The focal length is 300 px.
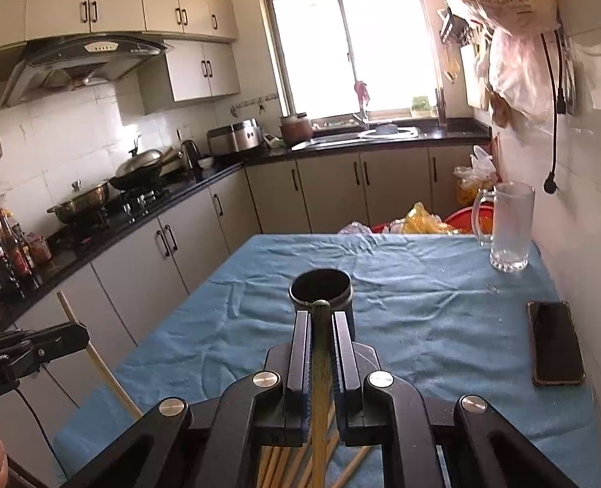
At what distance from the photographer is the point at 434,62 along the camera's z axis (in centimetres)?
155.4

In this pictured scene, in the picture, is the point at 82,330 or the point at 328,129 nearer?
the point at 82,330

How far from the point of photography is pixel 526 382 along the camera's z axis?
0.264 metres

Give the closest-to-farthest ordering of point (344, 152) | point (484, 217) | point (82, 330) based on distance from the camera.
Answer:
point (82, 330) < point (484, 217) < point (344, 152)

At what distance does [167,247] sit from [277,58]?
165.1 cm

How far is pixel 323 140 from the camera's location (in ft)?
6.314

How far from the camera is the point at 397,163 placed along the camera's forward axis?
1.473 meters

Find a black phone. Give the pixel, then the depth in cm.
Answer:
[556, 342], 28.3 cm

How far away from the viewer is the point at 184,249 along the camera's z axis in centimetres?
138.9

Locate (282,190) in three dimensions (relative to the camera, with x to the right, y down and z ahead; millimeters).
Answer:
(-108, -326, 1808)

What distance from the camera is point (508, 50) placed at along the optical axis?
0.481m

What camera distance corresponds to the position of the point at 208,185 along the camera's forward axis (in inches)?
60.38

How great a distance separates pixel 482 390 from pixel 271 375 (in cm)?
33.1

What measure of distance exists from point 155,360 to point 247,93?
7.196 ft

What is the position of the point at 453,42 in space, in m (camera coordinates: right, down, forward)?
(0.911, -1.224, 1.349)

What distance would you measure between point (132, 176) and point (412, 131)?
1.566m

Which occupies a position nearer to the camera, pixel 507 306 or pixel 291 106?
pixel 507 306

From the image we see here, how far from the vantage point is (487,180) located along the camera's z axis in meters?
1.112

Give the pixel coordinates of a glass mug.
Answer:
[509,227]
